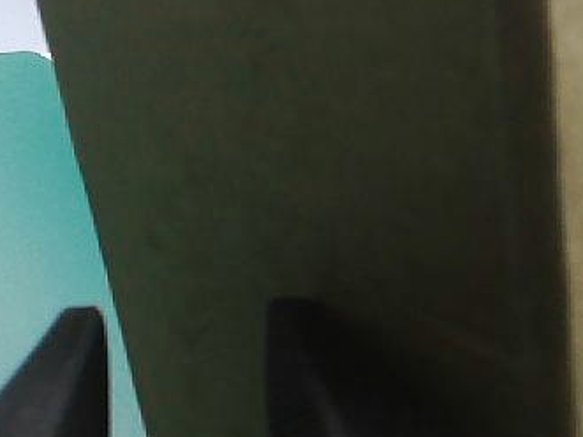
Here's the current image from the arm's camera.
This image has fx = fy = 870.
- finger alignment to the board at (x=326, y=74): Right: 0.6 in and up: 1.7 in
